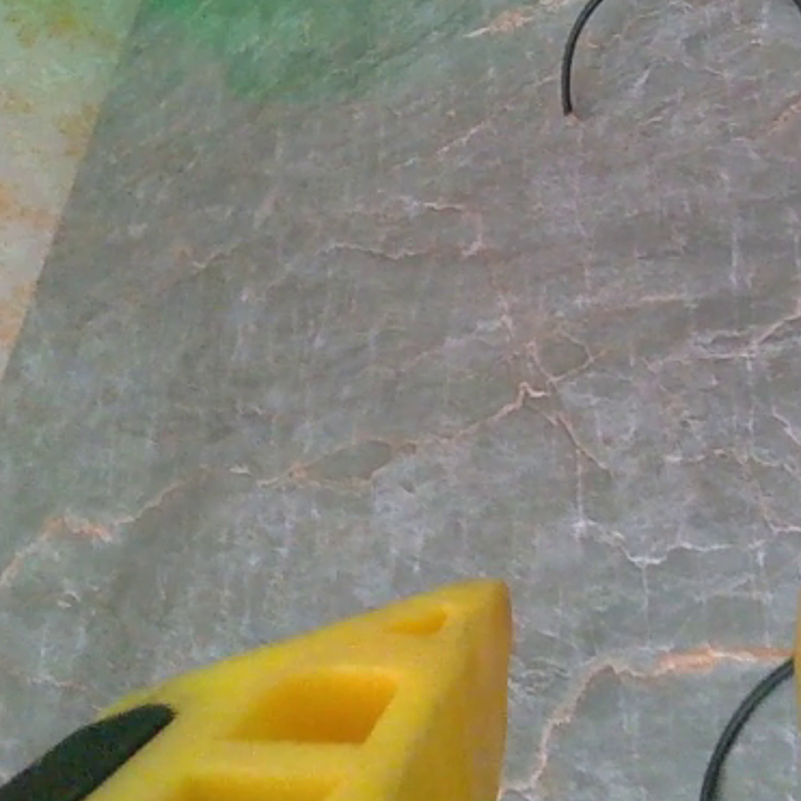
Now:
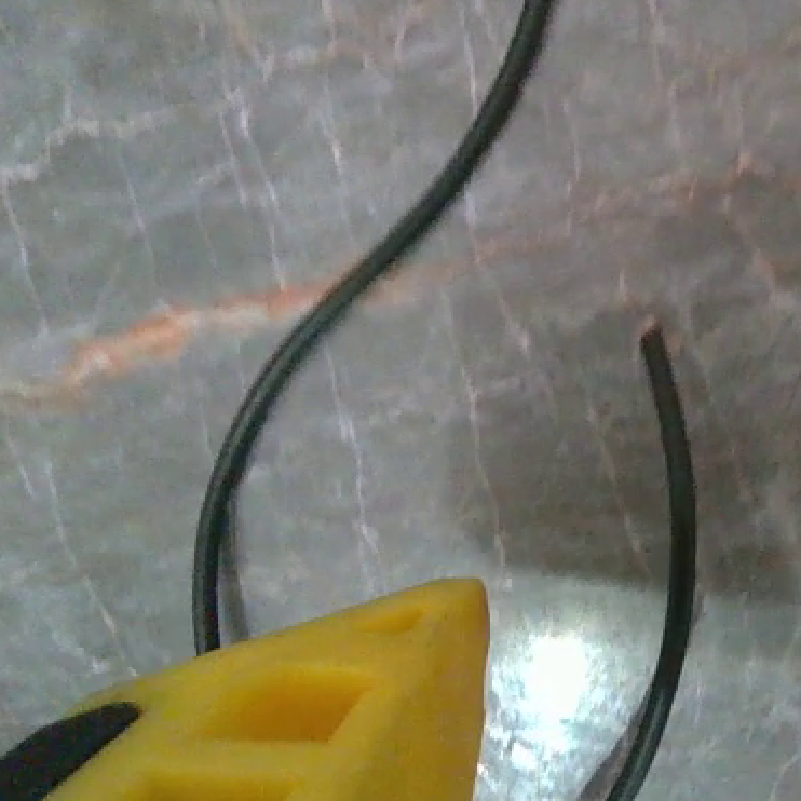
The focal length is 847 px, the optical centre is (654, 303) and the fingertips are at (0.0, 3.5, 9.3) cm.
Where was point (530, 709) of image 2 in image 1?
out of view
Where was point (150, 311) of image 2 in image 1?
[699, 645]
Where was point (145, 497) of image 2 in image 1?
[680, 747]
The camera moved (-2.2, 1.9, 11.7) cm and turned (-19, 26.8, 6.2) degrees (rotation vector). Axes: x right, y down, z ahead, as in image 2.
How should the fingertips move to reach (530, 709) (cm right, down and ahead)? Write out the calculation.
Match in image 1: out of view, so can't triangulate
Estimated depth ≈ 11.9 cm
Right of the camera = (x − centre x) × depth / focal length = (530 − 654) × 11.9 / 847 = -1.7 cm
Down from the camera = (y − centre y) × depth / focal length = (709 − 303) × 11.9 / 847 = 5.7 cm
Offset = (right, down, depth) − fingertips = (-1.7, 5.7, 11.9) − (0.0, 3.5, 9.3) = (-1.7, 2.2, 2.6) cm
Is that point where the fingertips would close? no
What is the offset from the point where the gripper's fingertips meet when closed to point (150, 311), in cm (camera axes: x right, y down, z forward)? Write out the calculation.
Match in image 1: (699, 645)
Lens distortion: small
Without the rotation = (699, 645) rotated by (19, -26.8, -6.2) degrees = (314, 372)
Parallax in x = 314 − 150 = 164 px
Pixels from centre = 314 − 654 = -340 px
Depth = (focal length × move right − pixels from centre × move ahead) / parallax = (847 × (-2.2) − (-340) × 11.7) / 164 = (-1863.4 − (-3978)) / 164 = 2114.6 / 164 = 12.9 cm
Right of the camera = (x − centre x) × depth / focal length = (150 − 654) × 12.9 / 847 = -7.7 cm
Down from the camera = (y − centre y) × depth / focal length = (311 − 303) × 12.9 / 847 = 0.1 cm
Offset = (right, down, depth) − fingertips = (-7.7, 0.1, 12.9) − (0.0, 3.5, 9.3) = (-7.7, -3.4, 3.6) cm
Is that point where the fingertips would close? no
